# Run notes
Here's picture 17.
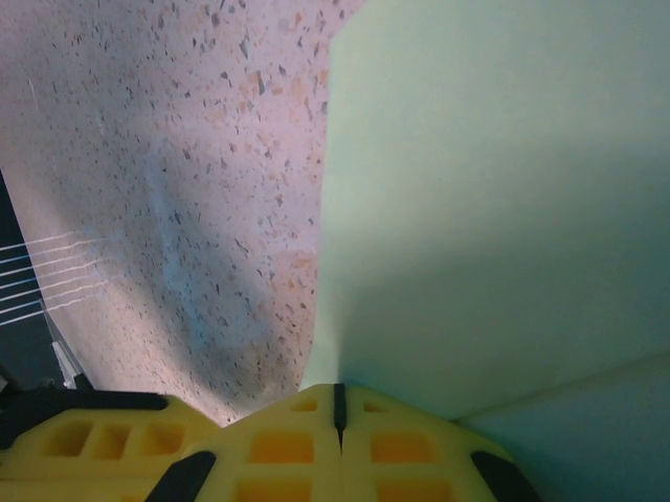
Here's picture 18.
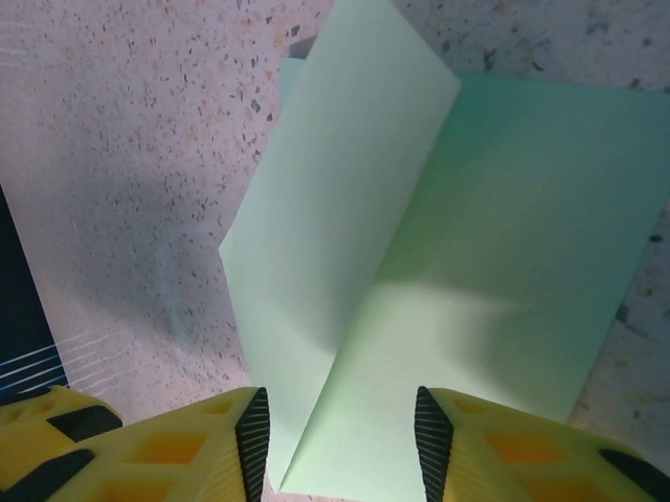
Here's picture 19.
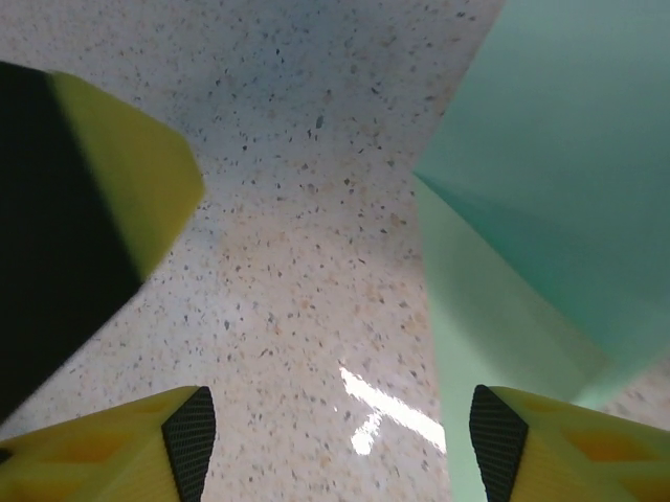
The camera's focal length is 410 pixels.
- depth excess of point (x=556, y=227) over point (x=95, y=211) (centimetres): 7
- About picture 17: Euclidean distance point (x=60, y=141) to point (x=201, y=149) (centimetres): 18
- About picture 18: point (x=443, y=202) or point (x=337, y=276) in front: point (x=443, y=202)
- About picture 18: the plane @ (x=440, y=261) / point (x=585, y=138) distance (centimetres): 4
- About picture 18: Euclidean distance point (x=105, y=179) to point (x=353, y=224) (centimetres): 21
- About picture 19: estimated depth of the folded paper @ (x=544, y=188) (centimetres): 14
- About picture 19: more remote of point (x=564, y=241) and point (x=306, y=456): point (x=306, y=456)
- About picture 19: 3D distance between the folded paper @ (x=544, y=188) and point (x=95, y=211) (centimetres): 13
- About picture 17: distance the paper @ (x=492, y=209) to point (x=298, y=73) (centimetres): 5
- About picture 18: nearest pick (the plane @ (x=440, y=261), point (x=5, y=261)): plane @ (x=440, y=261)
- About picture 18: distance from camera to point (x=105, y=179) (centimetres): 25
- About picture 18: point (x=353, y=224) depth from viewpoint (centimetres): 11
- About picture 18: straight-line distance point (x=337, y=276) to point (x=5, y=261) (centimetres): 69
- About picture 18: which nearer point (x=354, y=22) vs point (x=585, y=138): point (x=585, y=138)
